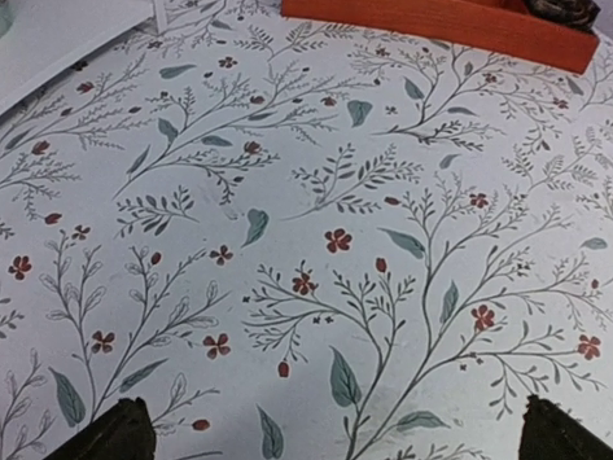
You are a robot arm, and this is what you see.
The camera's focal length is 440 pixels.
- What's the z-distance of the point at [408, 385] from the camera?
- 0.211 meters
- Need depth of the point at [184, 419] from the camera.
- 0.195 meters
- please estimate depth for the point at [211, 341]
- 0.220 meters
